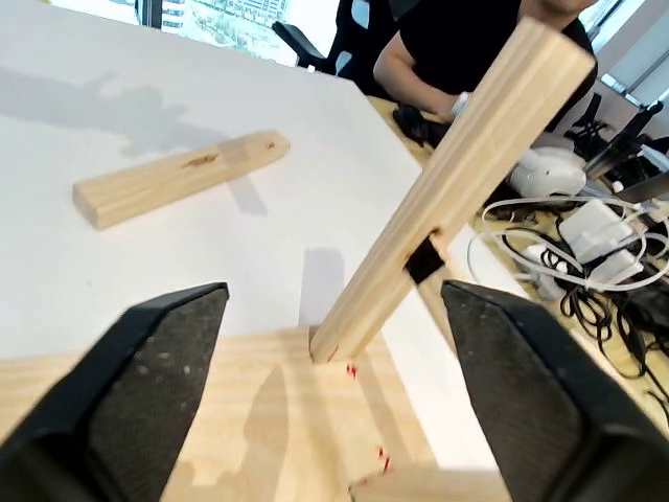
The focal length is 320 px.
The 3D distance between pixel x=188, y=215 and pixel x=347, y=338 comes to 18.7 cm.
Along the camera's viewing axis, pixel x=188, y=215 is 28.7 cm out.
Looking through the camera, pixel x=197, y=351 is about 8.3 cm away.
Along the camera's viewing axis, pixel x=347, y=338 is 20.7 cm out.
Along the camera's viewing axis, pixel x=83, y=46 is 37.6 cm out.
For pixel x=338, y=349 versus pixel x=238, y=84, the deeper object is pixel x=238, y=84.
